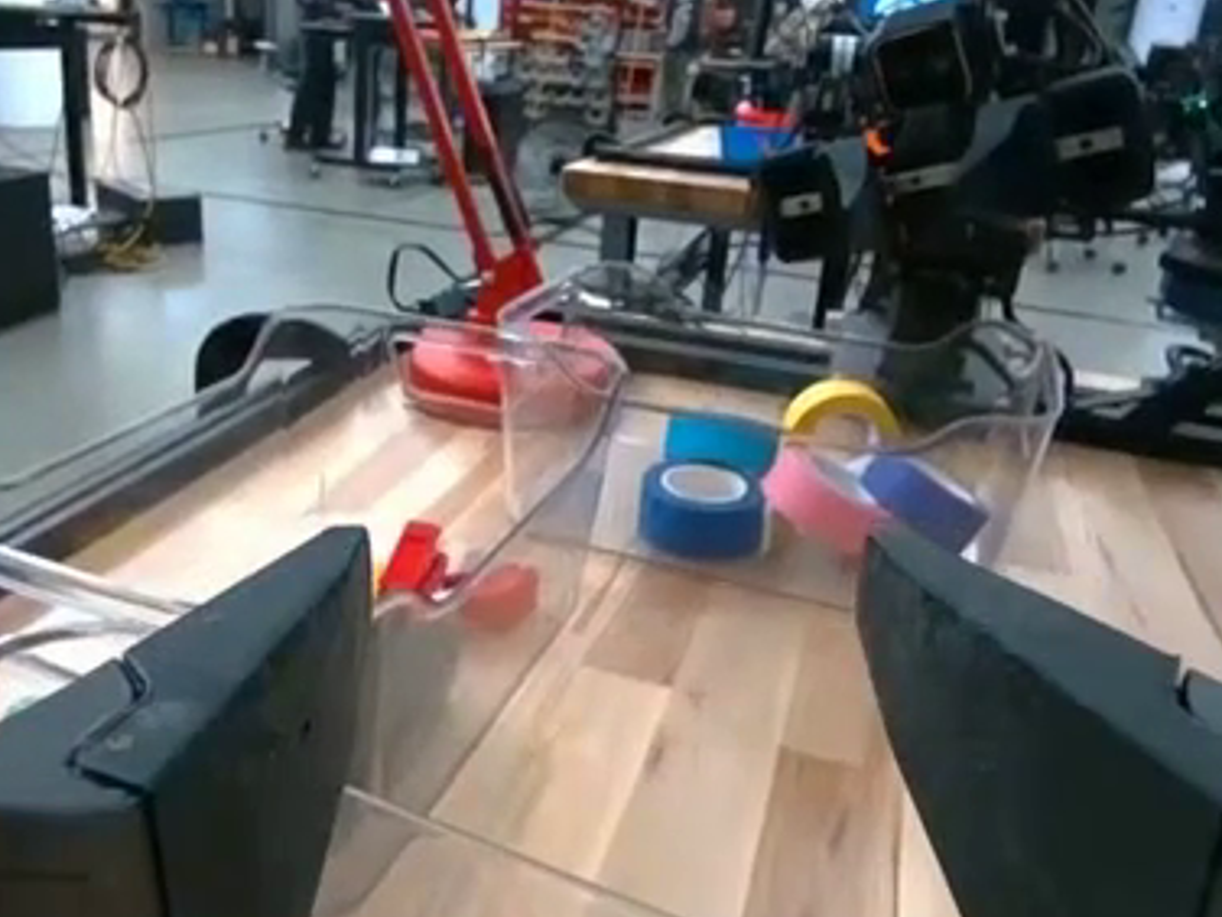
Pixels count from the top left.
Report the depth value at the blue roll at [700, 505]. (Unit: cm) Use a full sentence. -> Along the camera's viewing axis, the blue roll at [700, 505] is 49.1 cm out.
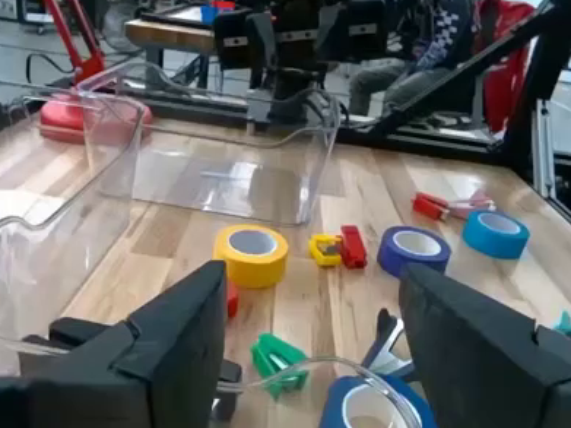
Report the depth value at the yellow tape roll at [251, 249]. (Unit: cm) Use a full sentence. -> Along the camera's viewing axis, the yellow tape roll at [251, 249] is 38.4 cm out.
